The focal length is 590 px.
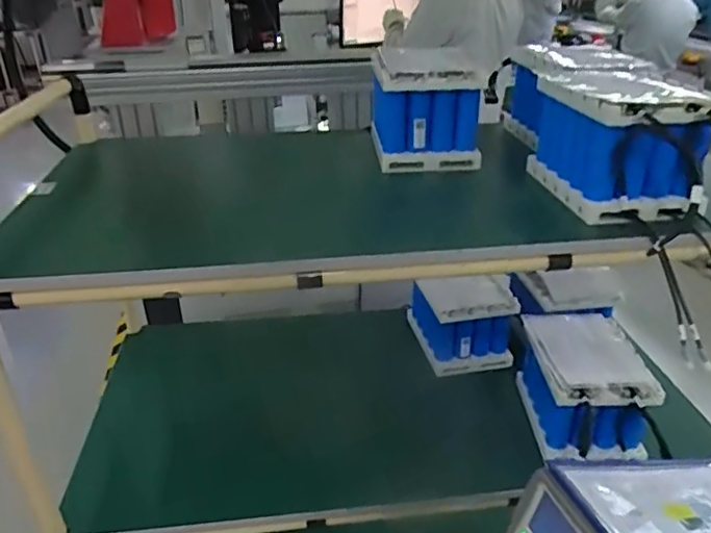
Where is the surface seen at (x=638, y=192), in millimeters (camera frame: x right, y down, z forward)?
(392, -103, 814)

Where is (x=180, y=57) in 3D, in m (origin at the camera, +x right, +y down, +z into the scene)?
(-0.390, -0.466, 1.316)

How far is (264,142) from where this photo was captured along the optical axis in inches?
48.93

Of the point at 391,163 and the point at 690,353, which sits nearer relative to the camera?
the point at 690,353

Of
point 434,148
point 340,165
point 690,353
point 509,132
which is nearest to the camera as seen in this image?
point 690,353

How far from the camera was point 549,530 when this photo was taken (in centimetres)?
61.4

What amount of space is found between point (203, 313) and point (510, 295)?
73.1 centimetres

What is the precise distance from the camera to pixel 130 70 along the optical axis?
4.434ft

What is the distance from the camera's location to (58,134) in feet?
5.76

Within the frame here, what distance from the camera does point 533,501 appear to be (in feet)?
2.07

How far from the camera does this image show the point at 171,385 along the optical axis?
1.44 meters

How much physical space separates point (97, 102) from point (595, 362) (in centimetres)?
127.1

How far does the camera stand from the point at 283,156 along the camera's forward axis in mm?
1261

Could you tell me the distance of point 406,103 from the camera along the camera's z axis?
92.6 cm

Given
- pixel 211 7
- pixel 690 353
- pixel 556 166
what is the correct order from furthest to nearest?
pixel 211 7
pixel 556 166
pixel 690 353

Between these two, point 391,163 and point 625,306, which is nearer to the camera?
point 391,163

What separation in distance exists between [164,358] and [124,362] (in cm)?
9.6

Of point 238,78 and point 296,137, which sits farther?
point 238,78

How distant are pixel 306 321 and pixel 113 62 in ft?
2.43

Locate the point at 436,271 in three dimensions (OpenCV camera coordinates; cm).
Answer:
(10.4, 0.6, 75.5)

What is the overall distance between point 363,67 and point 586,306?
71.2 centimetres

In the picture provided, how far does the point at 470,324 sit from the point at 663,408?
380 millimetres

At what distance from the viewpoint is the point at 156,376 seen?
4.714 ft
